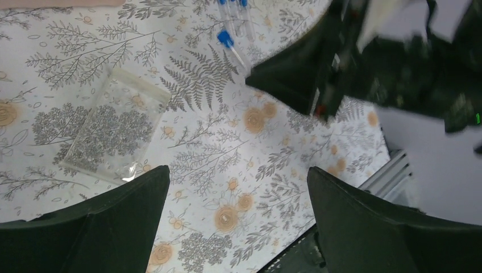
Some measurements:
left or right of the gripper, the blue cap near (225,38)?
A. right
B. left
B.
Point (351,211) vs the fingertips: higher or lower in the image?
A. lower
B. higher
A.
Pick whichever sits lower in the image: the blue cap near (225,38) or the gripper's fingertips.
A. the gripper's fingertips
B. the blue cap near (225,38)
A.
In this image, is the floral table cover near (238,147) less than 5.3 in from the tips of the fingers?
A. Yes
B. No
B.
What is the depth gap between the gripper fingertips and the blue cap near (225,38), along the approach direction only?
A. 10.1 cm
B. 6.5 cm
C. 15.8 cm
C.
